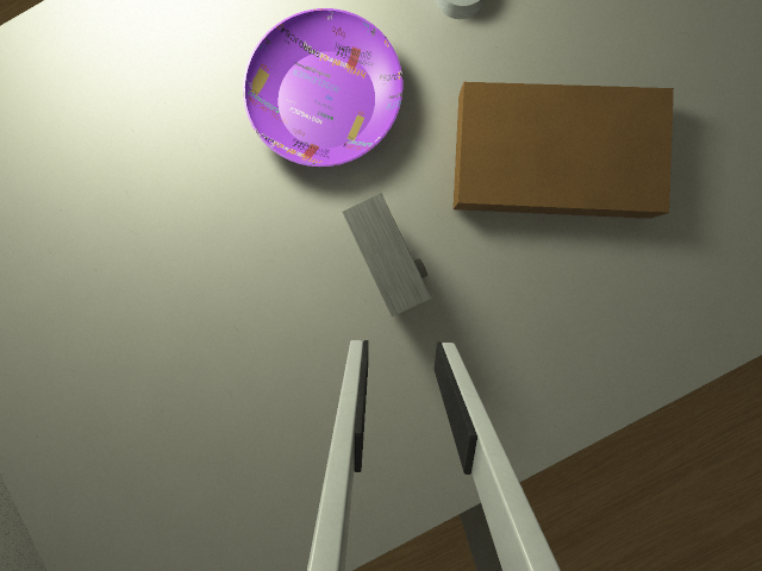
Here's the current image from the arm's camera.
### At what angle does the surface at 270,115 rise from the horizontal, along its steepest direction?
30 deg.

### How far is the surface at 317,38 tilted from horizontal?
30 deg.

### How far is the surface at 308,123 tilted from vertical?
90 deg.

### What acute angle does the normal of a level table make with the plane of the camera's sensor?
88 deg.

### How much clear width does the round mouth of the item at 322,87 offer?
7.9 inches.

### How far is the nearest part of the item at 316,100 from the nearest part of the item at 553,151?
3.0 inches.

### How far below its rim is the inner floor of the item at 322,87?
1.0 inches.

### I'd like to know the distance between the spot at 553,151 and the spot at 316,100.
12.5 inches.

